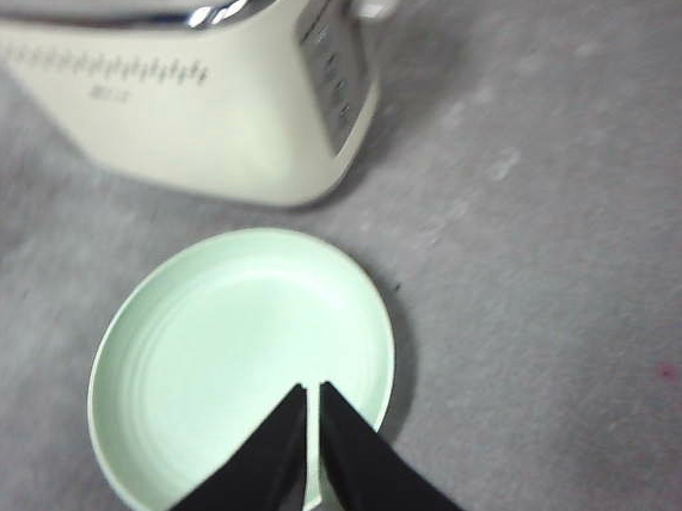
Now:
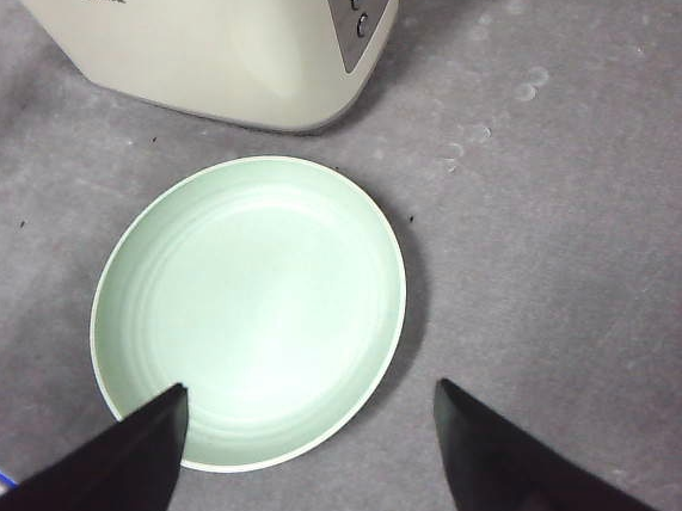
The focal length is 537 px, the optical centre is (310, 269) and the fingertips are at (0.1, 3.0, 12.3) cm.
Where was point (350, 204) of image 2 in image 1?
[340, 274]
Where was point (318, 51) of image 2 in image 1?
[306, 138]
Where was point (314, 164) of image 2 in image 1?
[305, 236]
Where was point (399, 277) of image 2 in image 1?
[387, 342]
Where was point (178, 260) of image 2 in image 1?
[175, 328]
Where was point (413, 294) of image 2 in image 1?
[402, 359]
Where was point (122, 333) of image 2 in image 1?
[119, 400]
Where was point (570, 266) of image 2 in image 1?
[548, 332]
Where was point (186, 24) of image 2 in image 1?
[187, 116]
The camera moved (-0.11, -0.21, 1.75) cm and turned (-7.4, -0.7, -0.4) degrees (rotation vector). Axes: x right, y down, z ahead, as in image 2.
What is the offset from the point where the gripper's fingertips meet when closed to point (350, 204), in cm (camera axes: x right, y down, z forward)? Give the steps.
In image 1: (340, 274)
Lens distortion: small
Without the rotation = (340, 274) rotated by (7.4, 0.7, 0.4) degrees = (347, 205)
Shift in x = 347 - 350 = -3 px, too small to triangulate
Depth by eye: about 34.0 cm
Right of the camera = (x - centre x) * depth / focal length = (350 - 310) * 34.0 / 537 = 2.5 cm
Down from the camera = (y - centre y) * depth / focal length = (204 - 269) * 34.0 / 537 = -4.1 cm
Offset = (right, down, depth) - fingertips = (2.5, -4.1, 34.0) - (0.1, 3.0, 12.3) = (2.4, -7.1, 21.7) cm
Between the fingers? no
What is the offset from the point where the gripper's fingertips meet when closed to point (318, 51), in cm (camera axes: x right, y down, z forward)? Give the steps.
In image 1: (306, 138)
Lens distortion: small, but the shift is too small to rely on once the turn is undone
Depth by eye: about 31.5 cm
Right of the camera = (x - centre x) * depth / focal length = (318 - 310) * 31.5 / 537 = 0.5 cm
Down from the camera = (y - centre y) * depth / focal length = (51 - 269) * 31.5 / 537 = -12.8 cm
Offset = (right, down, depth) - fingertips = (0.5, -12.8, 31.5) - (0.1, 3.0, 12.3) = (0.4, -15.8, 19.2) cm
Between the fingers? no
